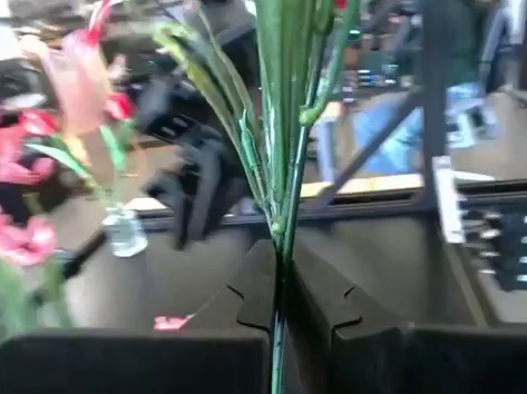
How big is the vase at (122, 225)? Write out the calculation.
Actual size ≈ 11.0 cm
Edges: (115, 206), (133, 255)
Size in the image = √((133 - 115)² + (255 - 206)²) = 52 px
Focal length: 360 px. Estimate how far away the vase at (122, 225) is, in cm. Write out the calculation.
Depth = focal length × actual size / size in the image = 360 × 11.0 / 52 = 76.2 cm
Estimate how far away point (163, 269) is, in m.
0.698
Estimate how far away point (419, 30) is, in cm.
56.1
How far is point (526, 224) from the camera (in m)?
0.636
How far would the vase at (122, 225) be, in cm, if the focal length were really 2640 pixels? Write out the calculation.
Depth = focal length × actual size / size in the image = 2640 × 11.0 / 52 = 558.5 cm
